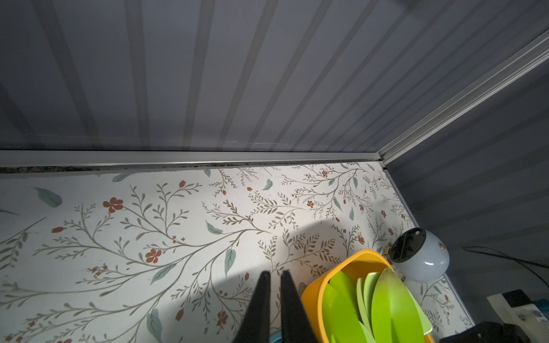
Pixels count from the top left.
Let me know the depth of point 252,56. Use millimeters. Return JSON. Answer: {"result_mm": 227}
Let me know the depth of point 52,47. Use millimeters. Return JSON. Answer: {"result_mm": 165}
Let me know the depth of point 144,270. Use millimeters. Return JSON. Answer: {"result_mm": 216}
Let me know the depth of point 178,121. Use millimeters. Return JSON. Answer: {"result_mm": 275}
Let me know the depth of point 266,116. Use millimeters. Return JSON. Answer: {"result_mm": 323}
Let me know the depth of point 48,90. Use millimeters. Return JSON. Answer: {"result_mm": 192}
